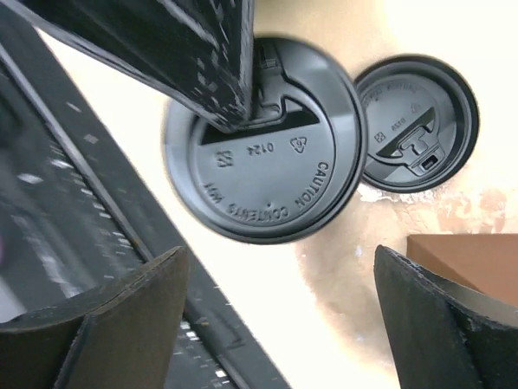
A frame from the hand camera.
Please tell me the depth of the lid at <268, 182> as seen from the camera. [inches] Just the number.
5.5
How far is the lid at <268, 182> laterally from where the fingertips are in inches? Just the number. Count left as positive.
0.2
